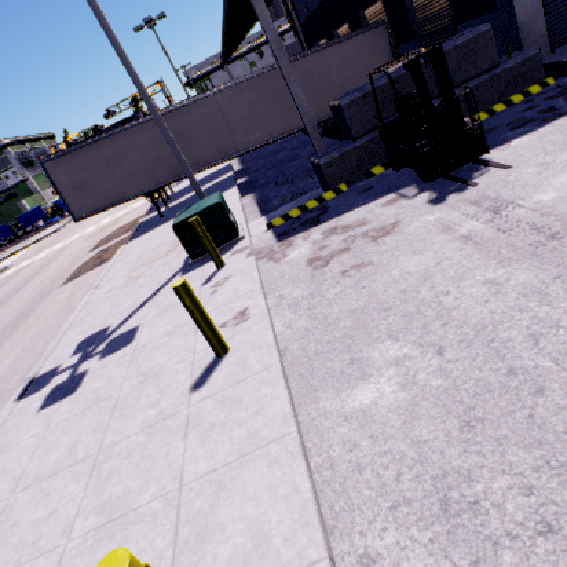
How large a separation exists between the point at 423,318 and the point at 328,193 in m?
6.45

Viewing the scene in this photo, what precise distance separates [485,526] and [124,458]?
385 cm

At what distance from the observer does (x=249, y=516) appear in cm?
350

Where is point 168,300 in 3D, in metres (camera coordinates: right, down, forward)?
(-2.40, 0.37, 9.25)

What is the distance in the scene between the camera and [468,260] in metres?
5.57

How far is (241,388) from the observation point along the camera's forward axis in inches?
203

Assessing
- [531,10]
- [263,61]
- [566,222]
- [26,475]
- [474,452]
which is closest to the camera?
[474,452]

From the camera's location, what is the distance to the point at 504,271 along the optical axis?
16.5 feet

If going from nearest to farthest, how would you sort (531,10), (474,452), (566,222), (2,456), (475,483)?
(475,483) → (474,452) → (566,222) → (2,456) → (531,10)

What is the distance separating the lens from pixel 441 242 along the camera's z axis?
6.31 m

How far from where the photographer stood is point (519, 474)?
2961 mm

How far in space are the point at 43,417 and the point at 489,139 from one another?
9.87 m

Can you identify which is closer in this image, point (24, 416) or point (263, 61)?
point (24, 416)

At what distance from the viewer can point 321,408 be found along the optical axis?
4.45m

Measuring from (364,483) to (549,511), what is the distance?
50.8 inches

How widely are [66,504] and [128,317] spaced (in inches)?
203

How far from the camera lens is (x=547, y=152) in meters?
7.35

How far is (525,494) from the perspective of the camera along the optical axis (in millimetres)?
2828

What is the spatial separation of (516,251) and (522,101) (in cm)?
718

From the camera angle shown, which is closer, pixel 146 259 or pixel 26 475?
pixel 26 475

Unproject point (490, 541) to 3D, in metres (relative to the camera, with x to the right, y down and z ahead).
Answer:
(1.29, 1.61, 2.68)

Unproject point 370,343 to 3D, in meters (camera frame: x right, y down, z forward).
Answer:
(1.01, 0.69, 5.01)

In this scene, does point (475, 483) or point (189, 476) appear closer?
point (475, 483)
